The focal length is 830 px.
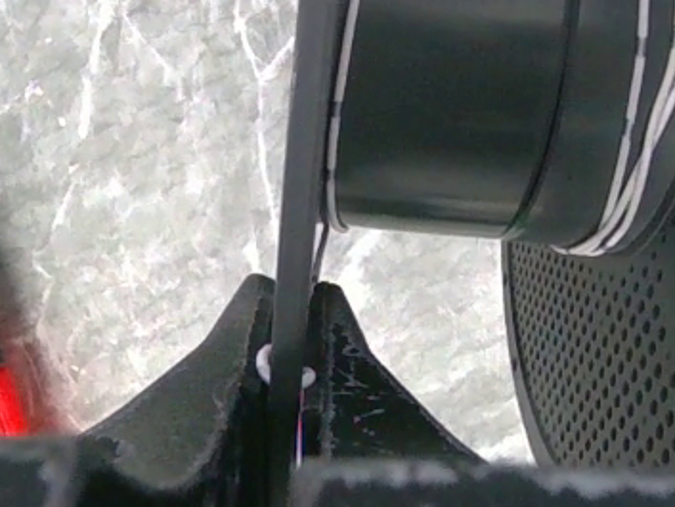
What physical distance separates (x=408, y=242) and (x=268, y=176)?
64 millimetres

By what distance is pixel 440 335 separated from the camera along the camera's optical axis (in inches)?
14.12

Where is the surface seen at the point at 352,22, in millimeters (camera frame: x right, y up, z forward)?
(3, 39, 137)

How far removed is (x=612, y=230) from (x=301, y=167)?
77mm

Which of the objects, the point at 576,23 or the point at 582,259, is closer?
the point at 576,23

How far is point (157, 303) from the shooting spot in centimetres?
37.7

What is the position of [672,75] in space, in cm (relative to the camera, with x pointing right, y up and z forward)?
(5.6, 3.0, 13.5)

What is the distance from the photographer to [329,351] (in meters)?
0.11

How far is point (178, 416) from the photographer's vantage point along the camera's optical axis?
8.6 centimetres

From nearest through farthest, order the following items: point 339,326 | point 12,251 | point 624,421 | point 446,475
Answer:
point 446,475
point 339,326
point 624,421
point 12,251

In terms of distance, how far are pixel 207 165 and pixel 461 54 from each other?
0.727ft

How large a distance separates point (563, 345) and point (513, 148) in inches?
2.43

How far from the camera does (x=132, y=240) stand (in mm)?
366

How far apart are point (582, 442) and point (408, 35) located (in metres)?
0.10

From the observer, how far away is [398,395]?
9.3cm

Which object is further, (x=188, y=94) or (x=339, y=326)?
(x=188, y=94)

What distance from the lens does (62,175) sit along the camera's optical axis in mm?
360

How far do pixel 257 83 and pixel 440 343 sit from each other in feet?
0.44

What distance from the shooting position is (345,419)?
8.5 centimetres

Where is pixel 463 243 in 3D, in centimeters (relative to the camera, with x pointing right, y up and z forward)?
(5.2, 0.4, 34.1)

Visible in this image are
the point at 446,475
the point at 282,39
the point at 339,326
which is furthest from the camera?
the point at 282,39

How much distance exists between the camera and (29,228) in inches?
14.69
